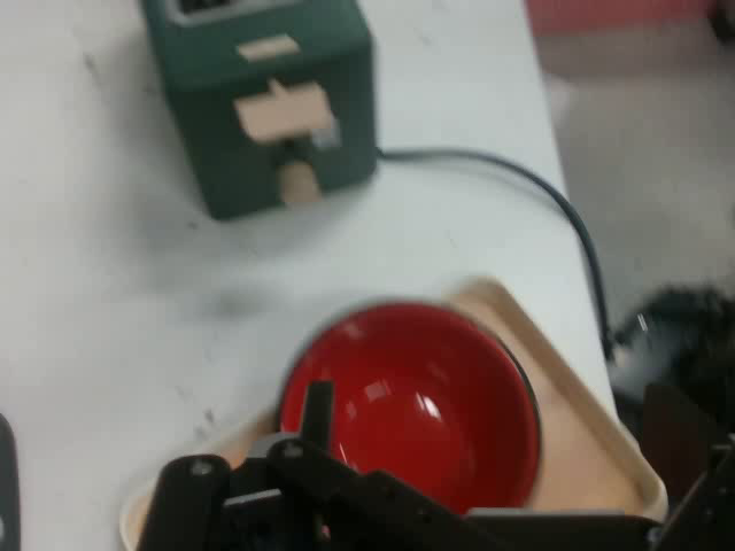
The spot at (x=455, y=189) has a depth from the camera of 0.54 meters.
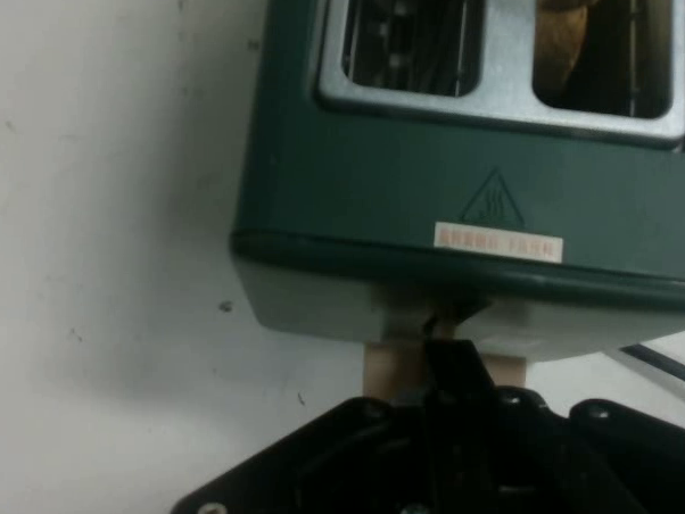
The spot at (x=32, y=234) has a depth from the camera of 0.32 meters.
